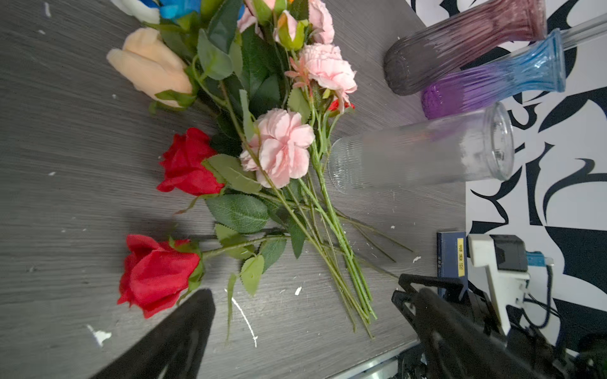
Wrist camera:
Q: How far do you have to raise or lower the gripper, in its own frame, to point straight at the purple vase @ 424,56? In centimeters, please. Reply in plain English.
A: The gripper should go 10.5 cm up.
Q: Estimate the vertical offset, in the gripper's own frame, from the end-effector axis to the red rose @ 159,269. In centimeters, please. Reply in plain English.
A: It's 4.3 cm down.
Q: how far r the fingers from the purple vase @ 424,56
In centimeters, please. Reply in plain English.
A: About 43.1 cm from the purple vase @ 424,56.
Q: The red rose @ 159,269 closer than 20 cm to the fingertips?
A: Yes
